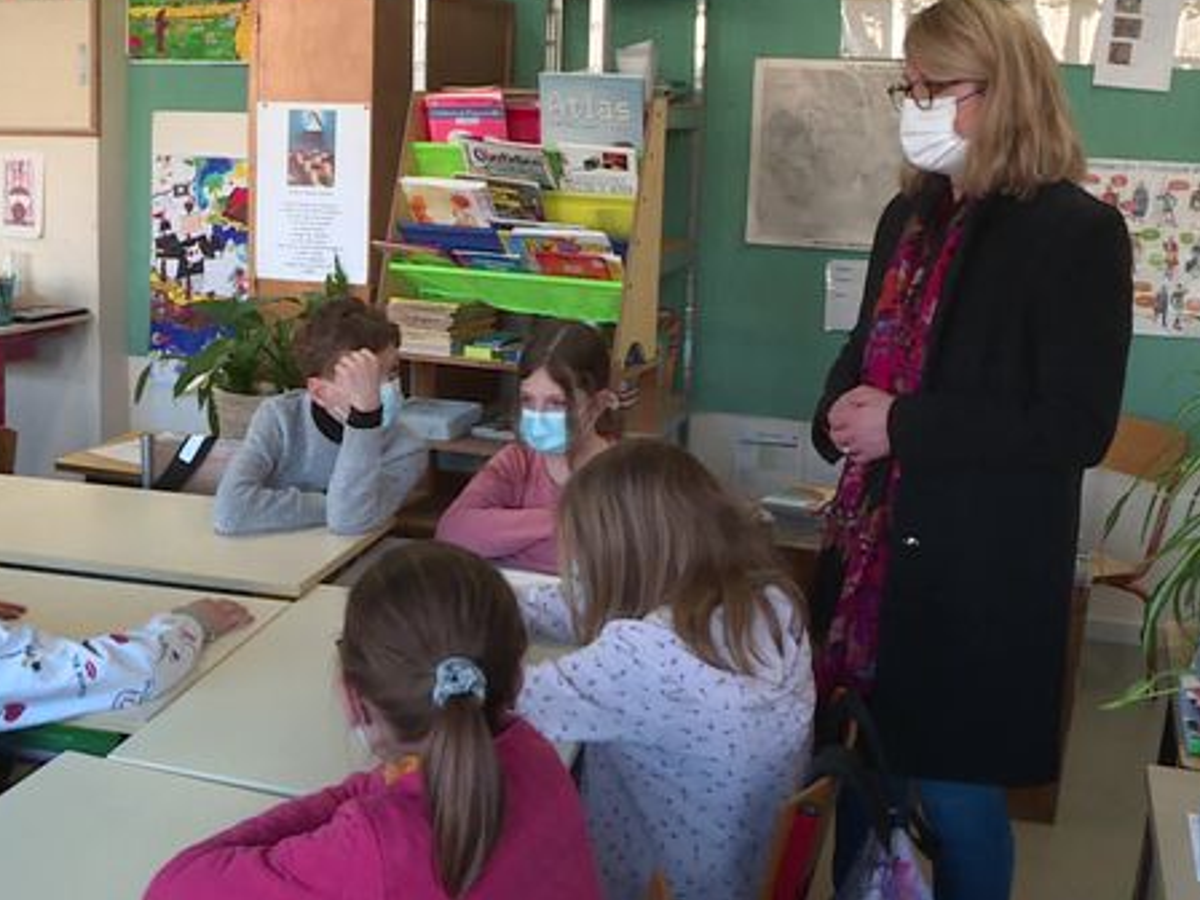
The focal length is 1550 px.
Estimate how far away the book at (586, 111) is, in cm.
352.7
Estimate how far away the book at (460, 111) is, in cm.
371.1
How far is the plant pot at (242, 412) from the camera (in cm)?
375.2
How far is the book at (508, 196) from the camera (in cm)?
360.5
